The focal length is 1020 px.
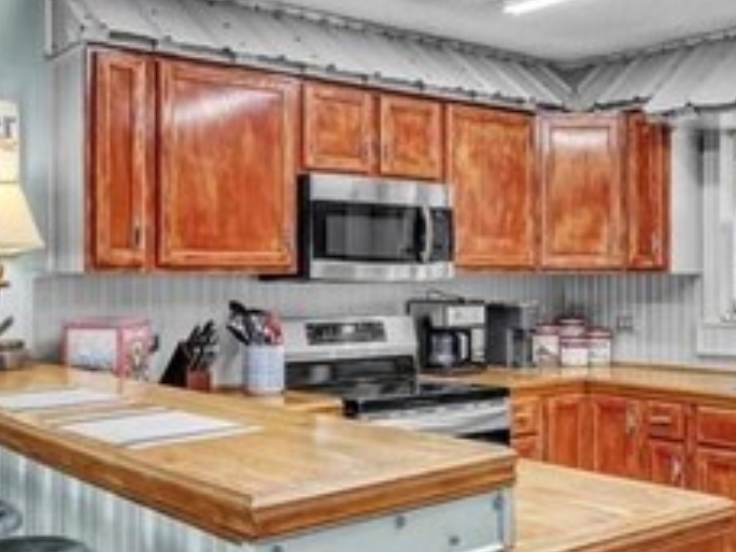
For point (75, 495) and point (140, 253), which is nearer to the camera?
point (75, 495)

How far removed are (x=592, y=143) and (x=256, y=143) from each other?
1977 mm

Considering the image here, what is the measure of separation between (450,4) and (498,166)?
3.21ft

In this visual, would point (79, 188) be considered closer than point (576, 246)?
Yes

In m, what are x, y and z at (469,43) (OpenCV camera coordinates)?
(0.52, -1.19, 5.20)

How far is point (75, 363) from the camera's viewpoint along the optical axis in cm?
381

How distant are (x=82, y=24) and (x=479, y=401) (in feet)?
7.38

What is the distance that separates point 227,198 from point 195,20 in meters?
0.72

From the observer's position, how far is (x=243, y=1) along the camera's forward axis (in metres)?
4.33

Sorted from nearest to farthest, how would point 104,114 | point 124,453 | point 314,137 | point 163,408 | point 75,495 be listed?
point 124,453 → point 163,408 → point 75,495 → point 104,114 → point 314,137

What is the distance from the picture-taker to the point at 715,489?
4373 mm

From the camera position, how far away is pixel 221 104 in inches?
160

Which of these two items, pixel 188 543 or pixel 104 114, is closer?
pixel 188 543

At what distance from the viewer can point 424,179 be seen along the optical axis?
4.78m

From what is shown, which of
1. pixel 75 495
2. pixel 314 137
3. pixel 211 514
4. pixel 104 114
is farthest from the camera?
pixel 314 137

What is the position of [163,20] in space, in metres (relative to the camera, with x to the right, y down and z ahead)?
(-0.79, -0.98, 3.91)

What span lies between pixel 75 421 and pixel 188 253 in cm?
182

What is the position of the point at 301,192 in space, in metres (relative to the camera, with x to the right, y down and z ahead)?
(-0.28, -0.36, 4.33)

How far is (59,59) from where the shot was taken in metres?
3.82

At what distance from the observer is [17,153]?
12.4ft

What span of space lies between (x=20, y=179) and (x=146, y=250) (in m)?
0.54

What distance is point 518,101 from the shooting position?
5.12 metres

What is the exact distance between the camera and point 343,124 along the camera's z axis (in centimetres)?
449
